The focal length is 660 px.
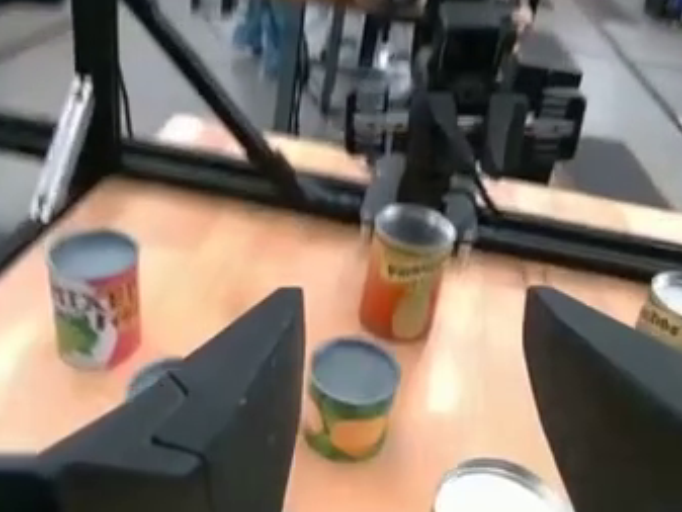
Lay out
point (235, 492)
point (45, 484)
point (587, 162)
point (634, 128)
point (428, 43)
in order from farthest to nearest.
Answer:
point (634, 128) → point (587, 162) → point (428, 43) → point (235, 492) → point (45, 484)

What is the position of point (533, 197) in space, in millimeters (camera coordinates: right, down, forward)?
(244, -75, 823)

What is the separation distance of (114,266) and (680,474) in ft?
1.468

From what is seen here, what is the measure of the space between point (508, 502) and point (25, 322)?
420 mm

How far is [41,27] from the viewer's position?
3023 mm

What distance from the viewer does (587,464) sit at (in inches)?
3.40

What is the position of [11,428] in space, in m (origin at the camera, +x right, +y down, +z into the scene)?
(-0.217, 0.113, 0.445)

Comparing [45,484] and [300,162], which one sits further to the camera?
[300,162]

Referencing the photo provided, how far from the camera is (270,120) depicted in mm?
2682

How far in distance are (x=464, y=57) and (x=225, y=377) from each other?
462mm

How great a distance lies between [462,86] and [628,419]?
1.452ft

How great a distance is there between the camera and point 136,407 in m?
0.068

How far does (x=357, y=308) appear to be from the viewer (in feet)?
1.965

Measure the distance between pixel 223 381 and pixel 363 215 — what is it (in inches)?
25.04

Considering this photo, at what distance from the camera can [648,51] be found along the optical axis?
4.836 metres

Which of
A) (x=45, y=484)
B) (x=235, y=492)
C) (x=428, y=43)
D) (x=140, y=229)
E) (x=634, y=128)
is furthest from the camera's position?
(x=634, y=128)

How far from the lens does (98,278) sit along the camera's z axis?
45.5cm

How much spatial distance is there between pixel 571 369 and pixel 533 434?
44.0 cm

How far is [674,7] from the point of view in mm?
5116

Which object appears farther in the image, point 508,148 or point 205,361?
point 508,148

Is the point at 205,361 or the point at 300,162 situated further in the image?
the point at 300,162

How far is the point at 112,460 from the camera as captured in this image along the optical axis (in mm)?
57

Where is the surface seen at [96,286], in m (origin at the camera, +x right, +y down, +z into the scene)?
(-0.167, 0.020, 0.457)
